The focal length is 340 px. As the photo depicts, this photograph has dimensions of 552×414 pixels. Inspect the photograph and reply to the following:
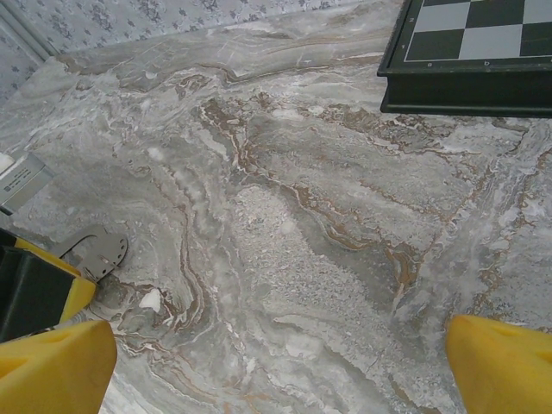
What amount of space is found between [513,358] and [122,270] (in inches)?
11.91

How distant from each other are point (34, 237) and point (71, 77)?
355mm

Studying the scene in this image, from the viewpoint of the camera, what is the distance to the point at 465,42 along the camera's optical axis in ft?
0.882

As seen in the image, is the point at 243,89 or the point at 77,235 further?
the point at 243,89

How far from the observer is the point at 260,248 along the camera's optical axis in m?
0.271

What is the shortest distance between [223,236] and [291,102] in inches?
6.56

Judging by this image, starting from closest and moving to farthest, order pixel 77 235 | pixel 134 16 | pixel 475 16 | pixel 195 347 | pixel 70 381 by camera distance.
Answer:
pixel 70 381
pixel 195 347
pixel 475 16
pixel 77 235
pixel 134 16

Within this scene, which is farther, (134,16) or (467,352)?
(134,16)

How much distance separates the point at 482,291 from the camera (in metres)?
0.204

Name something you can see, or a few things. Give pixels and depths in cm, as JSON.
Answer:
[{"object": "black-and-white checkered board", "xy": [483, 35], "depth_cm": 26.7}]

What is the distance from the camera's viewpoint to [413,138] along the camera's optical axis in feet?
0.930

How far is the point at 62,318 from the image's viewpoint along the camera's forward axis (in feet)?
0.804

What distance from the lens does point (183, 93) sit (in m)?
0.440

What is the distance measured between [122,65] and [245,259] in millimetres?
453

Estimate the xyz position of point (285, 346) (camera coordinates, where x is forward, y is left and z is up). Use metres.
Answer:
(0.223, -0.005, -0.092)

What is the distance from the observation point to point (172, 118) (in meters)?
0.415

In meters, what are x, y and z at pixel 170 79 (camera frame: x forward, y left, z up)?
(0.471, 0.150, 0.179)

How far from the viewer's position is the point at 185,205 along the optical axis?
0.324 metres
